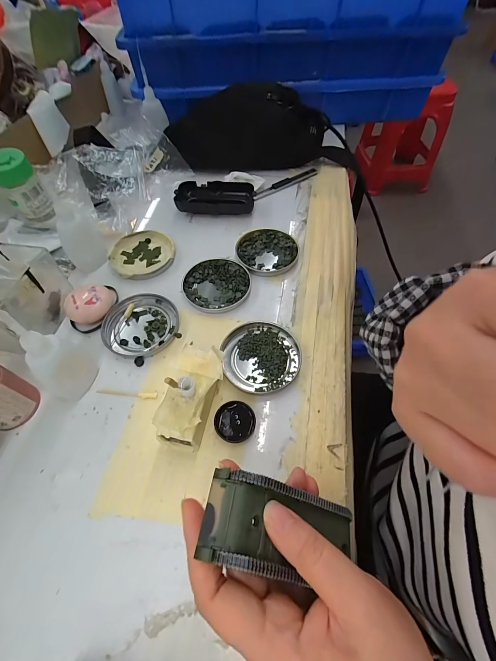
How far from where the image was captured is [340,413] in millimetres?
273

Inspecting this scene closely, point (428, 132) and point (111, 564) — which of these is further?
point (428, 132)

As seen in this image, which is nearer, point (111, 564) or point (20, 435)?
point (111, 564)

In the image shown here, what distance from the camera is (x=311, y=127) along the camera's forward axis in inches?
18.69

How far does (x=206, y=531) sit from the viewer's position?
0.506ft

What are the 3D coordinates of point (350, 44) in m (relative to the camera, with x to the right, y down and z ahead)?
(0.166, -0.466, 0.487)

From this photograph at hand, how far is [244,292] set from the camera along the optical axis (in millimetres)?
344

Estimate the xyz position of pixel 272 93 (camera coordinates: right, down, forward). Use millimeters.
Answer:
(35, -338, 426)

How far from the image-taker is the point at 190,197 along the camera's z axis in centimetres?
44.5

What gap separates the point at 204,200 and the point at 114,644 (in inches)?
18.64

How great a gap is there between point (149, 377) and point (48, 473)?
110mm

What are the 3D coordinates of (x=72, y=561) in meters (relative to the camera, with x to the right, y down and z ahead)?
(-0.127, 0.168, 0.217)

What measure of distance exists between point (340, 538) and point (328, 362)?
6.01 inches

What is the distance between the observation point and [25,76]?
1.555 feet

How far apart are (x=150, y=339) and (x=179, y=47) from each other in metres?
0.482

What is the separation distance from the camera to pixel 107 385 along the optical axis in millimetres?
292

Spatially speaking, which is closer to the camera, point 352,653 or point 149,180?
point 352,653

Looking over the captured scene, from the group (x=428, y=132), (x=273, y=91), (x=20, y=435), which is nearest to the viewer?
(x=20, y=435)

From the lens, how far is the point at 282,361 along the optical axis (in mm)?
295

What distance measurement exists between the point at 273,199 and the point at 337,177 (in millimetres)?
118

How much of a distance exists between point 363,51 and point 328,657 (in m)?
0.718

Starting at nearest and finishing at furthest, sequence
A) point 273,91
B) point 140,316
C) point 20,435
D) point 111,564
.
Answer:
point 111,564
point 20,435
point 140,316
point 273,91

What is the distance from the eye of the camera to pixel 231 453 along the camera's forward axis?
25.5 cm
